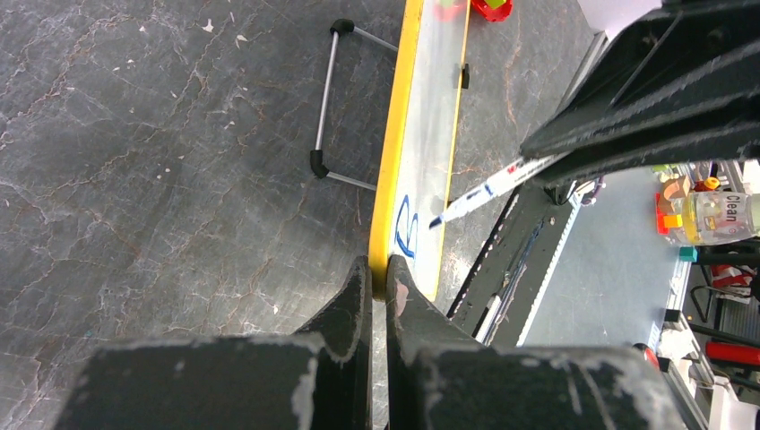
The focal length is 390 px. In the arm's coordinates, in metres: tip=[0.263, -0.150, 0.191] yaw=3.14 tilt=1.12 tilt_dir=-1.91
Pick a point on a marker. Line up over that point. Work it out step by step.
Marker: pixel (523, 169)
Spot straight below the gripper: (248, 267)
Error right in the picture ≈ 0.069 m
Error up in the picture ≈ 0.044 m
Picture right, in the arm's axes = (cos(yaw), sin(yaw)) = (cos(3.14), sin(3.14)) = (-1.000, 0.002)
Picture up, in the arm's axes = (-sin(yaw), cos(yaw)) = (-0.002, -1.000)
Move = error right · picture right + error up · picture up = 0.069 · (-1.000, 0.002) + 0.044 · (-0.002, -1.000) = (-0.069, -0.044) m
Goal = tip + move = (0.263, -0.150) + (-0.069, -0.044) = (0.194, -0.194) m
Distance to move = √((-0.069)² + (-0.044)²) = 0.082 m
Lined up to begin with (within 0.02 m)? 0.082 ≥ 0.02, so no
